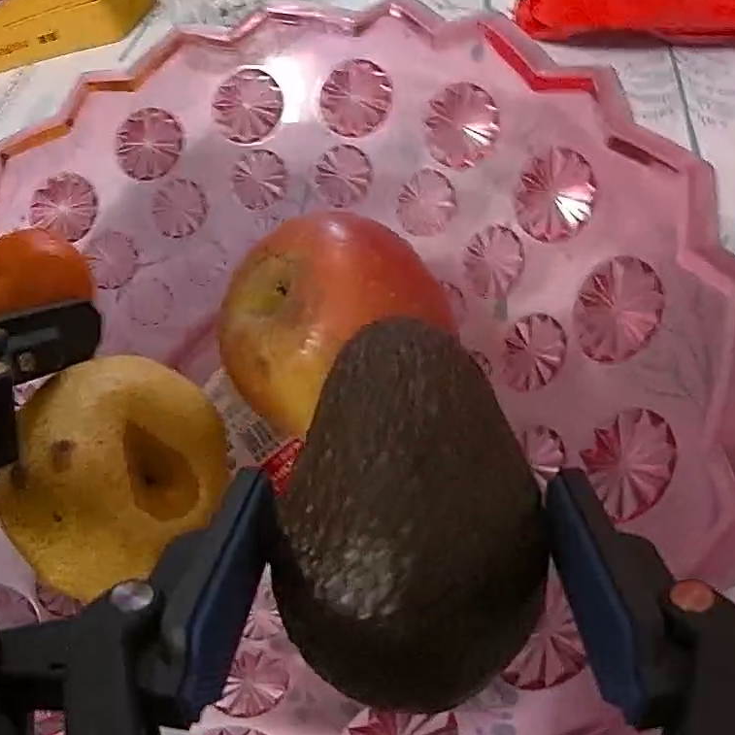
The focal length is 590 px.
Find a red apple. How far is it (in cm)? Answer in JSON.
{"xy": [322, 276], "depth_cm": 14.8}
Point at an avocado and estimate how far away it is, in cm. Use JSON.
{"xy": [409, 556], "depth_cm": 8.9}
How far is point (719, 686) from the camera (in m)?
0.055
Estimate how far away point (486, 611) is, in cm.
8.8
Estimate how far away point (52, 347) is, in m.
0.134
